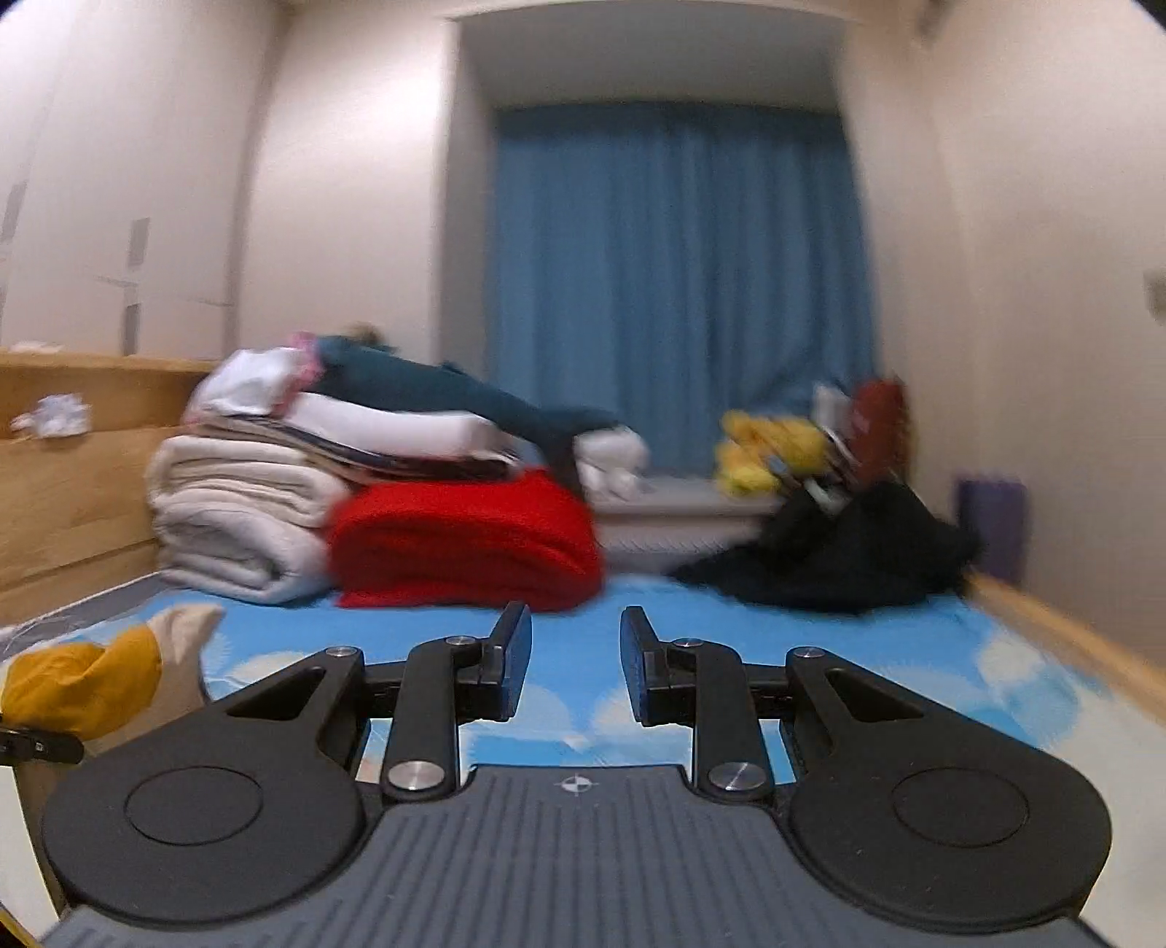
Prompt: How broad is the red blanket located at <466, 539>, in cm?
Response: I'd put it at 26cm.

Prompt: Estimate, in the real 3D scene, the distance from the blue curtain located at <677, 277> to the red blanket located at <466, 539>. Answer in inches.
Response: 62in or so.

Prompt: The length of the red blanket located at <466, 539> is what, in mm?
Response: 581mm or so.

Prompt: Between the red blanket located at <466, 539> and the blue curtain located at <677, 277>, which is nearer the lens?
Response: I'd say the red blanket.

